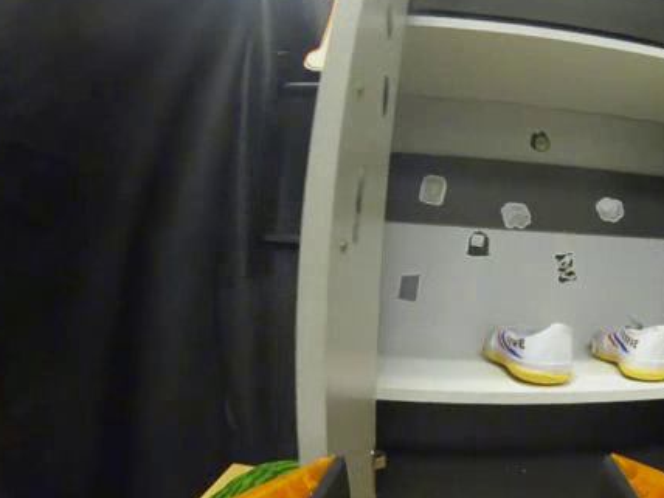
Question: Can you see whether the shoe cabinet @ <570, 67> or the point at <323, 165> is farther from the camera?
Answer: The shoe cabinet @ <570, 67> is more distant.

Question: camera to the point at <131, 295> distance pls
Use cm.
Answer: That's 87.8 cm.

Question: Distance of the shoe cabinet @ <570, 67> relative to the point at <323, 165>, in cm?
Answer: Just about 48.2 cm.

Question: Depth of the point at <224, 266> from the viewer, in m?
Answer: I'd estimate 1.047 m.

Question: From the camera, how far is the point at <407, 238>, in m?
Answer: 0.724 m, roughly.

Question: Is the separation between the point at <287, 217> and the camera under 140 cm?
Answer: Yes.

